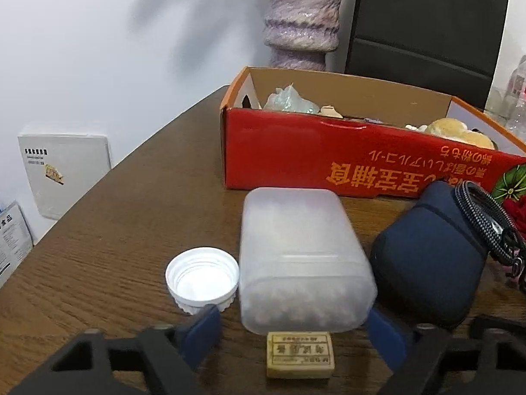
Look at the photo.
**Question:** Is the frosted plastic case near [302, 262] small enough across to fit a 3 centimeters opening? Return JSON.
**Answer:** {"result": false}

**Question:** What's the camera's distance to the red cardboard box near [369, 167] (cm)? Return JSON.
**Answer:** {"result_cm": 25.9}

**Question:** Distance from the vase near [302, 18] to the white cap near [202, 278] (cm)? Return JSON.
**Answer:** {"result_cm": 43.9}

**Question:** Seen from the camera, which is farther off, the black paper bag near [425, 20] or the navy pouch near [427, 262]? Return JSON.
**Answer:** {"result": "black paper bag"}

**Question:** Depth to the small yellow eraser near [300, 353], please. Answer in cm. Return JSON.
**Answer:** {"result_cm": 14.1}

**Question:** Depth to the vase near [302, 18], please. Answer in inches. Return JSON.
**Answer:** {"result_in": 16.5}

